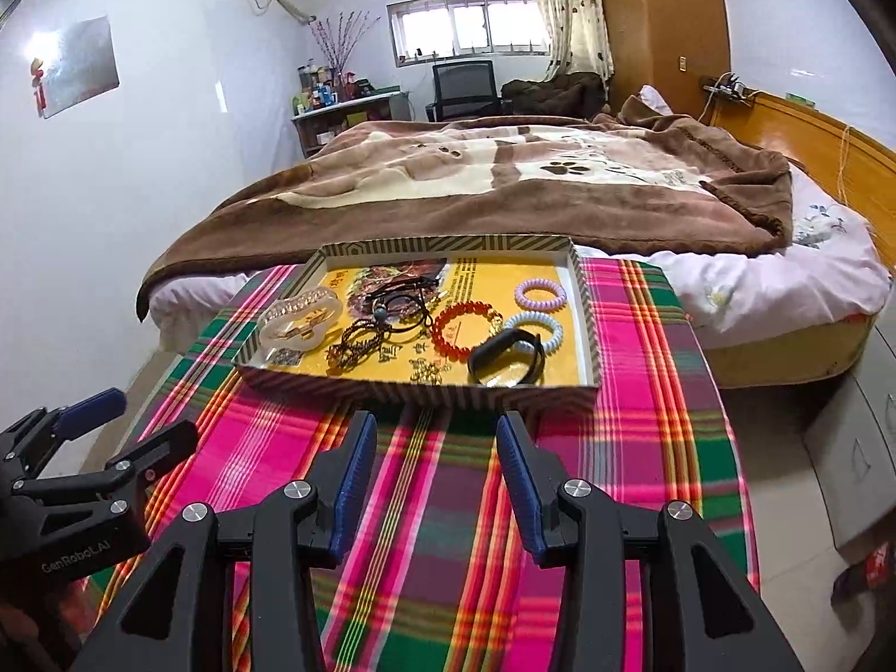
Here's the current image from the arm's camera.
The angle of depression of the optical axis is 42°.
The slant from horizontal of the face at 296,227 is 12°.
